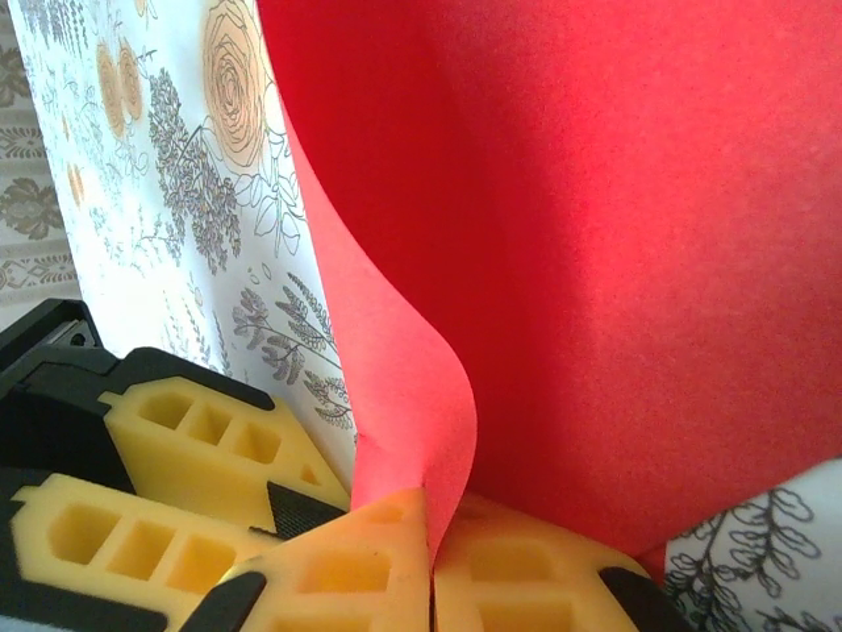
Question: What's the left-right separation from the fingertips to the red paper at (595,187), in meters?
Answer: Roughly 0.017 m right.

